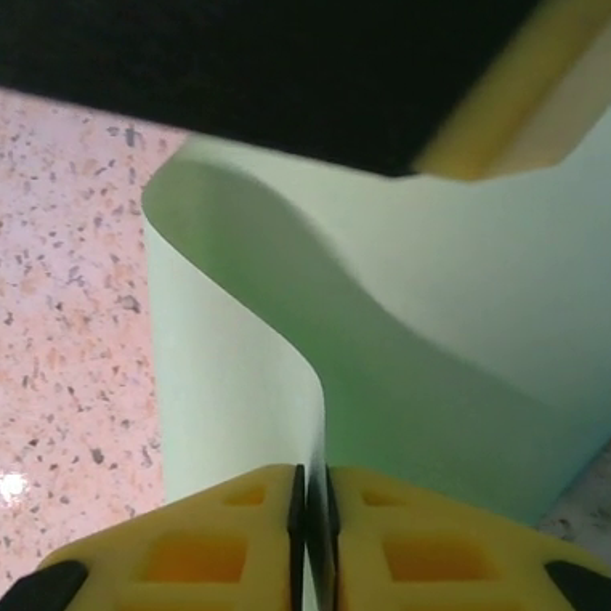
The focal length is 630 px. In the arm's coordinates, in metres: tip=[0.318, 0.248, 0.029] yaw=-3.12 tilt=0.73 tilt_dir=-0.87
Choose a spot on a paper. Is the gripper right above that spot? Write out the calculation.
Paper: at (481, 329)
Spot straight below the gripper: (372, 465)
Gap right in the image ≈ 0.021 m
Gap up in the image ≈ 0.025 m
Image right, in the arm's axes = (cos(yaw), sin(yaw)) = (cos(-3.12), sin(-3.12)) = (-1.000, -0.022)
Image up, in the arm's axes = (-sin(yaw), cos(yaw)) = (0.022, -1.000)
Move = gap right · image right + gap up · image up = 0.021 · (-1.000, -0.022) + 0.025 · (0.022, -1.000) = (-0.020, -0.025) m
Target = tip + move = (0.318, 0.248) + (-0.020, -0.025) = (0.298, 0.223) m
Length of the move = √((-0.020)² + (-0.025)²) = 0.032 m
Lined up (within 0.02 m)? 0.032 ≥ 0.02, so no
